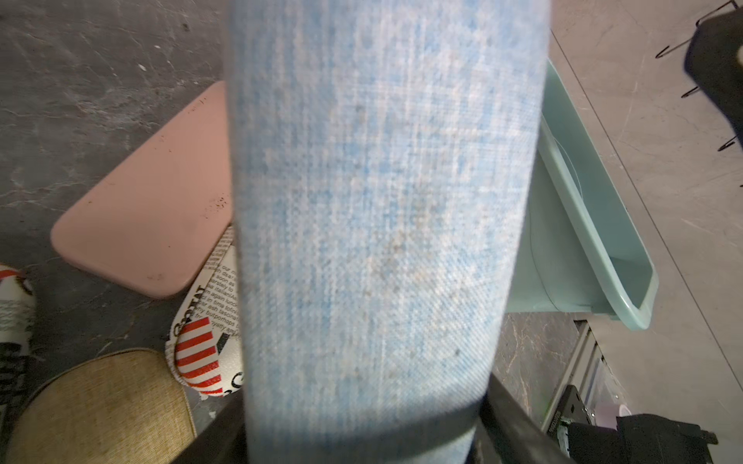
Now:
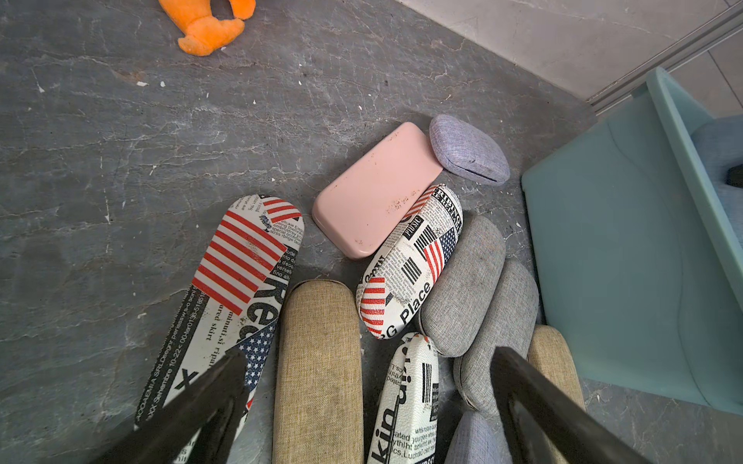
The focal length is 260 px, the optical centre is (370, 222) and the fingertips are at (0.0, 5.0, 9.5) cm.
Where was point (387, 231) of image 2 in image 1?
[208, 245]
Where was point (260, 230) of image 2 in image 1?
out of view
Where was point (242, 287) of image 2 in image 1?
out of view
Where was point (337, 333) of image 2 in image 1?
[131, 437]
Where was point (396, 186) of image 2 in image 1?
[213, 176]
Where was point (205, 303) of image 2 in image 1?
out of view
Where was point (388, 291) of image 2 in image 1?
[219, 333]
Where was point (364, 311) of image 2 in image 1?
[185, 375]
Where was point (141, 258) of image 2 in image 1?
out of view
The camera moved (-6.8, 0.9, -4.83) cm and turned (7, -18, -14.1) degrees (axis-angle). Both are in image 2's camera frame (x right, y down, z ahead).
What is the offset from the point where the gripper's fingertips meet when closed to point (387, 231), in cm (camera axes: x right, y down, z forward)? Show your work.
Same point in image 1: (208, 245)
Lens distortion: small
Corrected for the turn = (208, 245) rotated by (-7, 18, 14.1) degrees = (300, 246)
Disparity in x = 300 - 387 = -87 px
Pixels from centre = 300 - 370 = -70 px
Depth = (focal length * move right - pixels from centre * move ahead) / disparity = (260 * (-6.8) - (-70) * (-4.83)) / (-87) = (-1768 - 338.1) / (-87) = -2106.1 / (-87) = 24.2 cm
Right of the camera = (x - centre x) * depth / focal length = (387 - 370) * 24.2 / 260 = 1.6 cm
Down from the camera = (y - centre y) * depth / focal length = (231 - 222) * 24.2 / 260 = 0.8 cm
From the fingertips = (right, down, depth) - fingertips = (1.6, 0.8, 24.2) - (0.0, 5.0, 9.5) = (1.6, -4.2, 14.7) cm
If I closed now, would that point be between the fingertips? no
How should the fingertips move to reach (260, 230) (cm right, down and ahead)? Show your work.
Same point in image 1: out of view, so can't triangulate
Estimated depth ~ 19.0 cm
Right of the camera = (x - centre x) * depth / focal length = (260 - 370) * 19.0 / 260 = -8.0 cm
Down from the camera = (y - centre y) * depth / focal length = (230 - 222) * 19.0 / 260 = 0.6 cm
From the fingertips = (right, down, depth) - fingertips = (-8.0, 0.6, 19.0) - (0.0, 5.0, 9.5) = (-8.0, -4.4, 9.5) cm
If I closed now, would that point be between the fingertips? no
